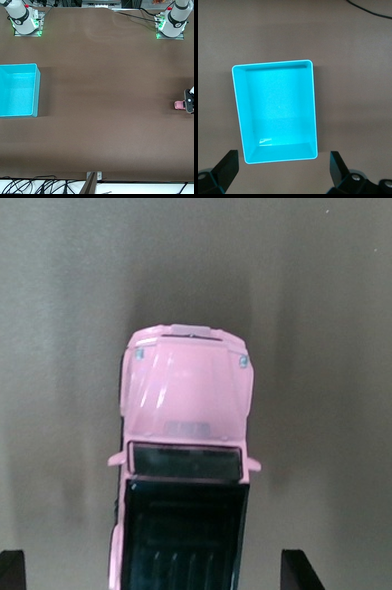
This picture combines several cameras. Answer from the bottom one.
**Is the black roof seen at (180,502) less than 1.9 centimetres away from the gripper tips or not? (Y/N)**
N.

